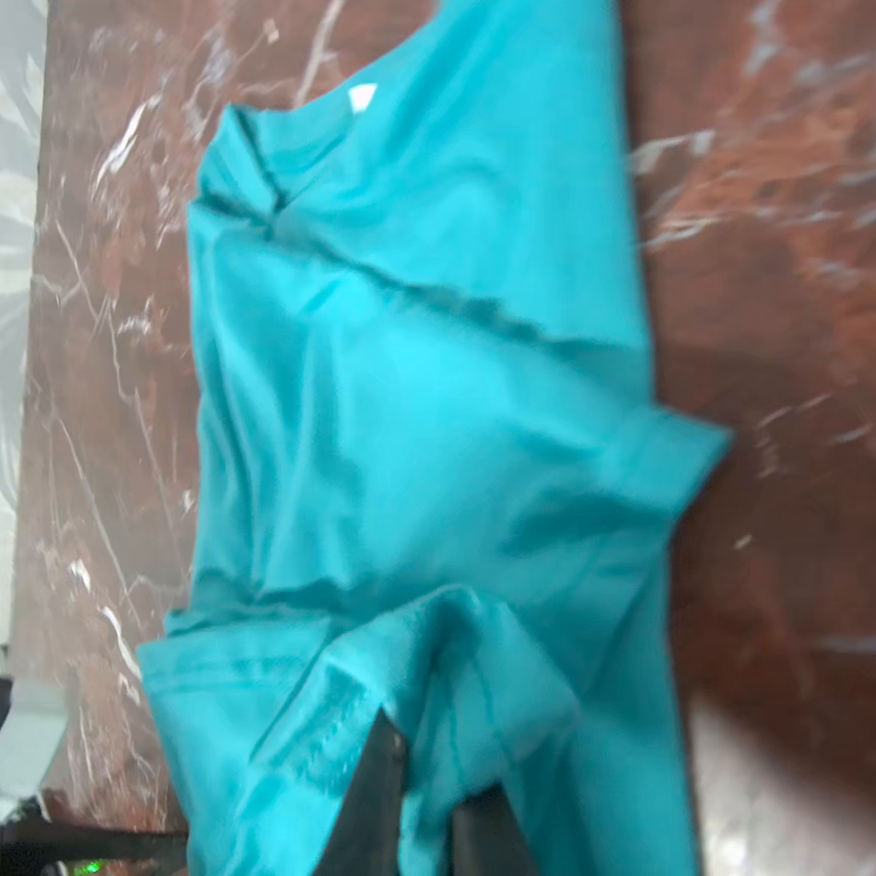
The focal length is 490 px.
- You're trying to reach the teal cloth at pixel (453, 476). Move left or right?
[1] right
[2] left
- 1
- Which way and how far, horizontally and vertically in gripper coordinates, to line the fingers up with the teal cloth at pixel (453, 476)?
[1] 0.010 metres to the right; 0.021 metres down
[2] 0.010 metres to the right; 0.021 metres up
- 2
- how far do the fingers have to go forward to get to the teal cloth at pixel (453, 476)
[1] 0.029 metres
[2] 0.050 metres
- 2
